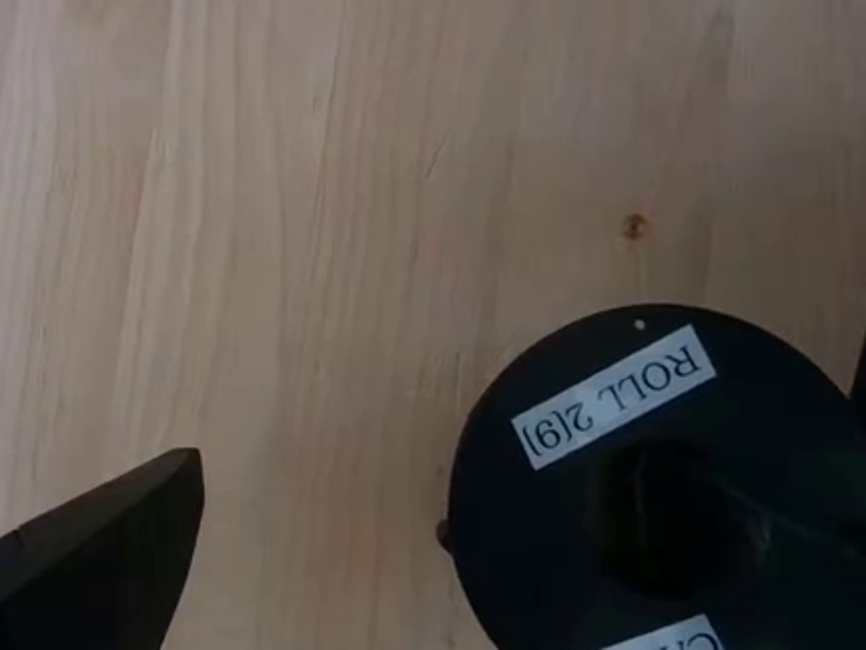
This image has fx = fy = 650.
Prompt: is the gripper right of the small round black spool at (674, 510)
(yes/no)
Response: No

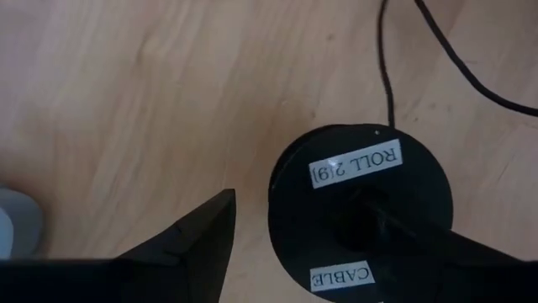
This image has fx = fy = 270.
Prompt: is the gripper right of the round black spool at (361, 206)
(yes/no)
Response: No

